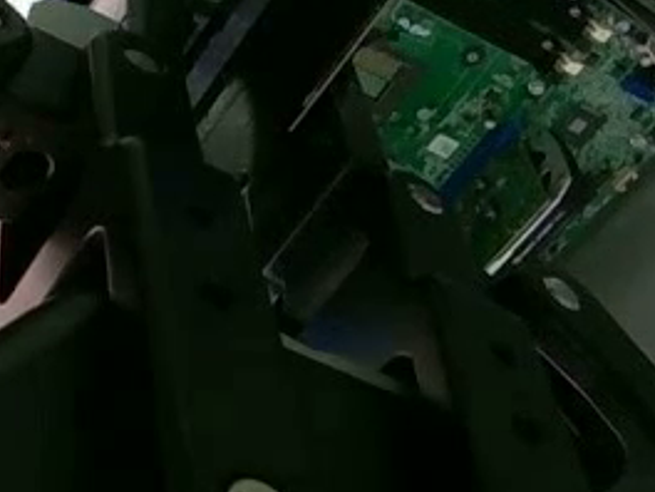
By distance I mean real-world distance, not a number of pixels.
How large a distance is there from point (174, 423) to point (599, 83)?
18.81 inches

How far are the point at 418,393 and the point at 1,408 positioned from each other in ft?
0.138

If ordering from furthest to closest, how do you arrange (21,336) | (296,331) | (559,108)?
(559,108) → (296,331) → (21,336)

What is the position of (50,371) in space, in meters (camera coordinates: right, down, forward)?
(-0.022, 0.010, 0.077)

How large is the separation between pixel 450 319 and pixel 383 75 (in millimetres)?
409

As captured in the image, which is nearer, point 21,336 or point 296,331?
point 21,336

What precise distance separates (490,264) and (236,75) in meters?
0.370

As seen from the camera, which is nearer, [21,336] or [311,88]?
[21,336]

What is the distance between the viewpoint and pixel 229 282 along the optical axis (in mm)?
87

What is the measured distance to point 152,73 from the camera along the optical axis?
10.9 cm

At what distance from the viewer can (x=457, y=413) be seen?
3.60 inches

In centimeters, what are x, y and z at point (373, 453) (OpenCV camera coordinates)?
(0.3, 1.7, 8.9)

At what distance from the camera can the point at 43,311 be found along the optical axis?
0.269 feet

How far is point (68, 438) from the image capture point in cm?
7.3

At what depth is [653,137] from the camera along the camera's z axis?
542 millimetres

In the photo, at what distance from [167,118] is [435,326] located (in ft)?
0.112

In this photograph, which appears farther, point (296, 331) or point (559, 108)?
point (559, 108)

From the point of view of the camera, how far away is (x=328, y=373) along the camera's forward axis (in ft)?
0.305

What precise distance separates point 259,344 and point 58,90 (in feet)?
0.138

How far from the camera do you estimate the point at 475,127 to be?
0.527m

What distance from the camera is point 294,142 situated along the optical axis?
140 millimetres

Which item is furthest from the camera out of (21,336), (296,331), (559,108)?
(559,108)

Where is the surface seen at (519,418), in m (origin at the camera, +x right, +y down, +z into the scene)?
(0.016, 0.015, 0.094)
